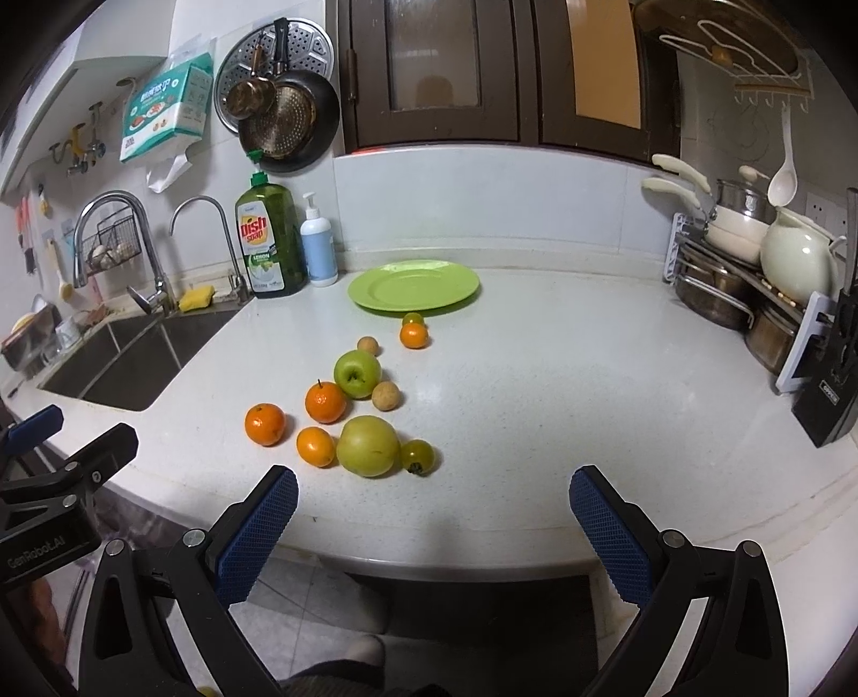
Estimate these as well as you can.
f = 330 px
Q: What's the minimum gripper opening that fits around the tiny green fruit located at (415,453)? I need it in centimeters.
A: 2.7 cm
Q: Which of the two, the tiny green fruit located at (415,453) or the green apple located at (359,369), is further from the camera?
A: the green apple
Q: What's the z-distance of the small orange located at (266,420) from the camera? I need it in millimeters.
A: 279 mm
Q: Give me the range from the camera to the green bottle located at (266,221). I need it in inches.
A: 19.7 in
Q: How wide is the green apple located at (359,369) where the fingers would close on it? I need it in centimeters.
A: 4.7 cm
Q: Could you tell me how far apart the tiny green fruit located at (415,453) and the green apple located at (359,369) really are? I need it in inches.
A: 4.4 in
